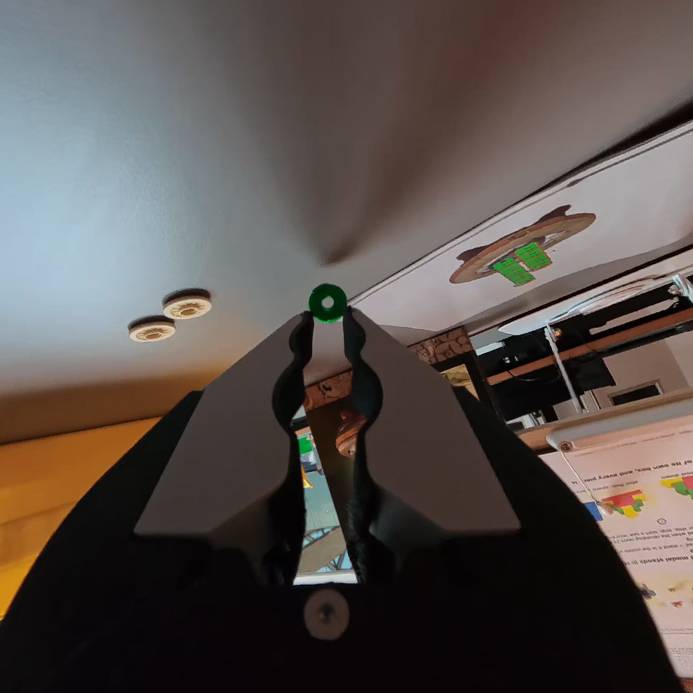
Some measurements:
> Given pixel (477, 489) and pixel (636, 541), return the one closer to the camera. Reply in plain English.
Comparing pixel (477, 489) and pixel (636, 541), the smaller distance from the camera belongs to pixel (477, 489).
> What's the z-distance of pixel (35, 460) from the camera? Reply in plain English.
The z-distance from the camera to pixel (35, 460) is 9.9 inches.
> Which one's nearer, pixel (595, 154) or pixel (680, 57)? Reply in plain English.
Comparing pixel (595, 154) and pixel (680, 57), the smaller distance from the camera belongs to pixel (680, 57).
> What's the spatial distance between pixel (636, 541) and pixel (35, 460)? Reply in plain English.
Pixel (636, 541) and pixel (35, 460) sit about 21.5 inches from each other.
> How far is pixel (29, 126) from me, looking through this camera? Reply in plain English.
Measured from the camera, pixel (29, 126) is 2.5 inches away.
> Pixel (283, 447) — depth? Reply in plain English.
The range from the camera to pixel (283, 447) is 3.1 inches.
